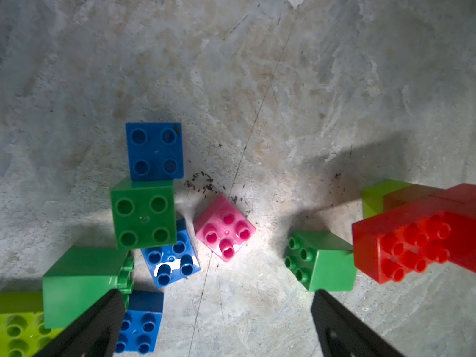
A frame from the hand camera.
* **left-right and up-down from the tool axis to the blue square four-stud plastic brick seen at (154,139):** left 4 cm, up 5 cm
* **distance, fingertips to the pink studded plastic brick seen at (224,229):** 5 cm
* **tool tip to the green brick seen at (319,261) along axis:** 4 cm
* **lateral correction for the green brick seen at (319,261):** right 7 cm
* **camera range to the blue square four-stud plastic brick seen at (154,139):** 12 cm
